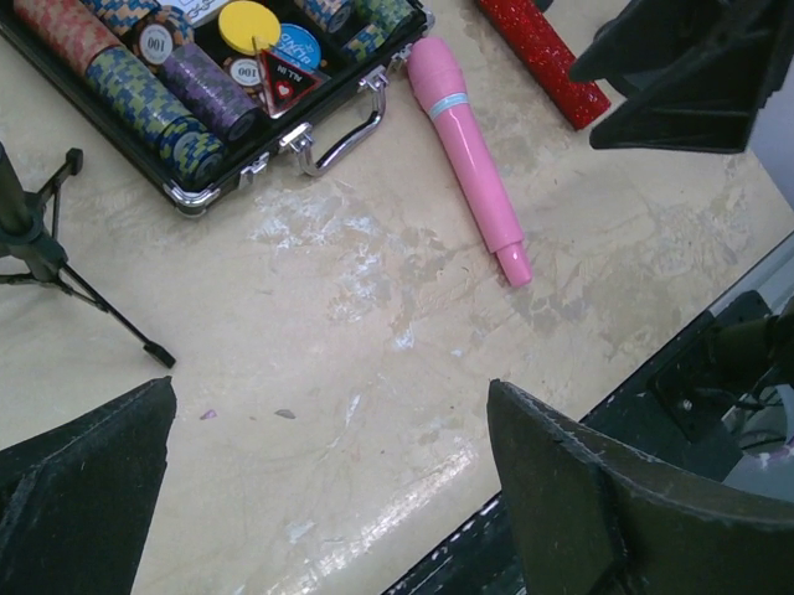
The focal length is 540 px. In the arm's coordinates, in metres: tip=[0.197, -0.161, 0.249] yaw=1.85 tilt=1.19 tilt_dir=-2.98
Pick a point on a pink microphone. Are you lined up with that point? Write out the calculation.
Pink microphone: at (437, 79)
Where the gripper would land, going straight down: (241, 447)
Offset right in the image ~ 0.141 m
Offset up in the image ~ 0.311 m
Image right, in the arm's axes = (cos(yaw), sin(yaw)) = (cos(1.85), sin(1.85)) = (-0.276, 0.961)
Image up, in the arm's axes = (-sin(yaw), cos(yaw)) = (-0.961, -0.276)
Move = offset right * image right + offset up * image up = 0.141 * (-0.276, 0.961) + 0.311 * (-0.961, -0.276) = (-0.338, 0.050) m
Target = tip + move = (0.197, -0.161) + (-0.338, 0.050) = (-0.141, -0.111) m
Length of the move = sqrt((-0.338)**2 + 0.050**2) = 0.342 m
Lined up (within 0.02 m)? 0.342 >= 0.02, so no
